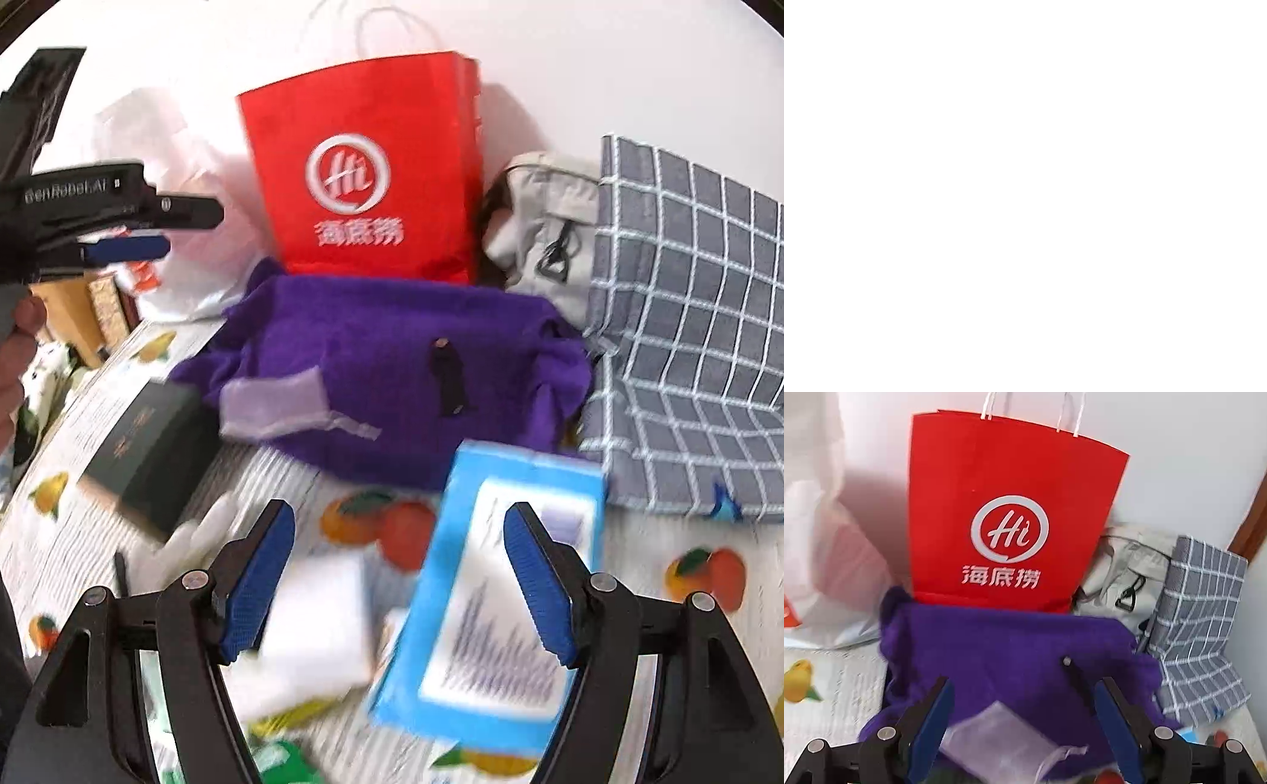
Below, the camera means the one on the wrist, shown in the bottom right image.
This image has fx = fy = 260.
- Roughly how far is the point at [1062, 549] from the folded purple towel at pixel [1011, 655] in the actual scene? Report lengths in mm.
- 153 millimetres
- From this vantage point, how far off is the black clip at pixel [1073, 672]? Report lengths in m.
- 0.343 metres
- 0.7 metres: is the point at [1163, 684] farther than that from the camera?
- no
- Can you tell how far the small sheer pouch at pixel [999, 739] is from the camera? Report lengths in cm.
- 23.0 centimetres
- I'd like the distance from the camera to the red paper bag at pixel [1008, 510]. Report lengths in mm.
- 267 millimetres
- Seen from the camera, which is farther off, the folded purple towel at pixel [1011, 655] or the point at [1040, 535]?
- the folded purple towel at pixel [1011, 655]
